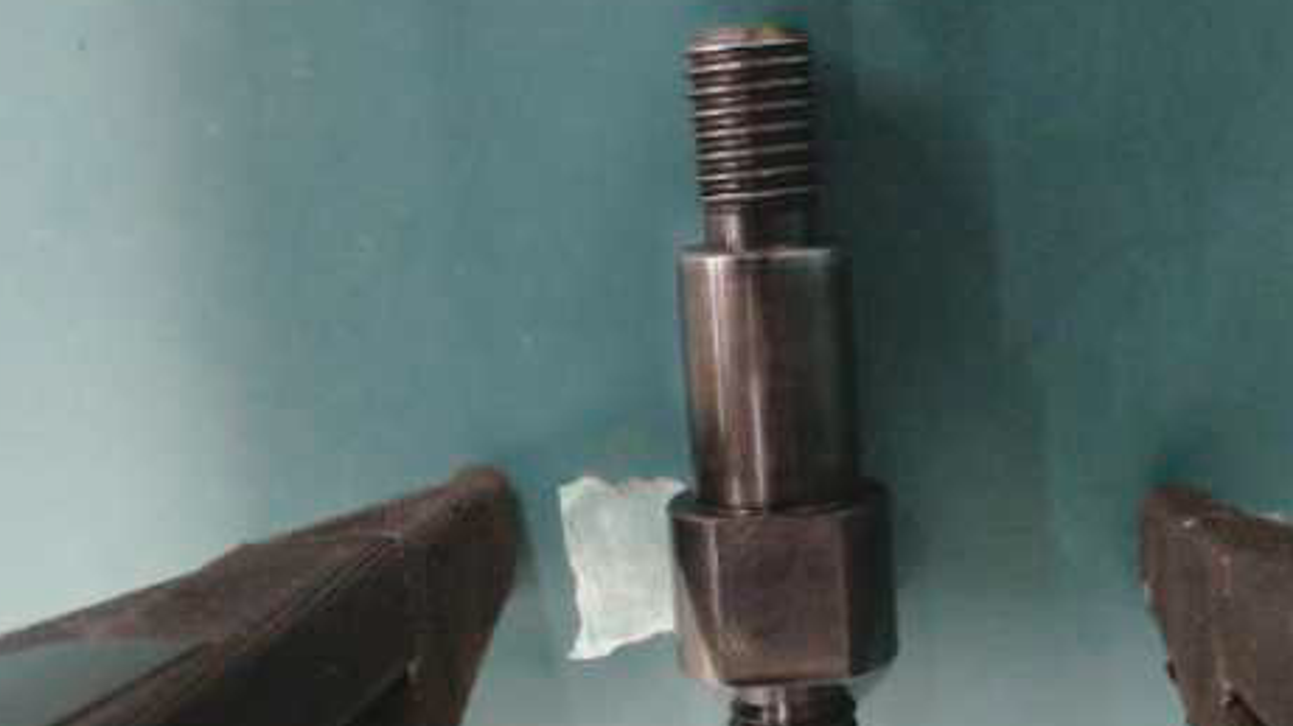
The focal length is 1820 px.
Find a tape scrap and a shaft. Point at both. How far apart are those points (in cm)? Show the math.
Tape scrap: at (621, 564), depth ≈ 16.6 cm
Shaft: at (767, 486), depth ≈ 16.1 cm
Offset in the image plane ≈ 1.5 cm
Depth offset = 16.6 − 16.1 = 0.5 cm
Total distance = √(offset in the image plane² + depth offset²) = √(1.5² + 0.5²) = 1.6 cm
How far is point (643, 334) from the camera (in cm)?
16.0
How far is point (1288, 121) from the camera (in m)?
0.159
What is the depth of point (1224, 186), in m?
0.160
